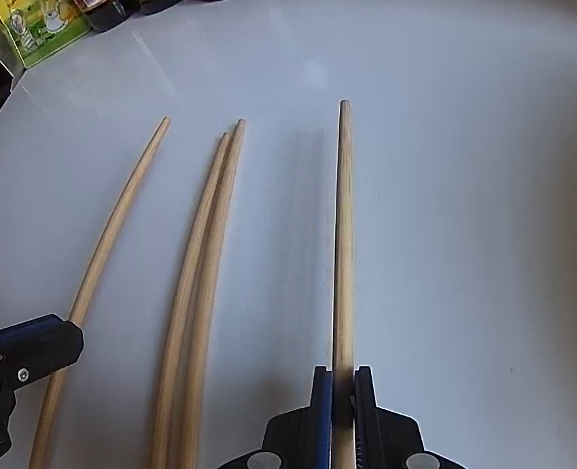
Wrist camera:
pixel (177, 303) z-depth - 0.178 m
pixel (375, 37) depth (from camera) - 0.241 m
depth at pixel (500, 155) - 0.171 m
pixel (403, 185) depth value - 0.177 m
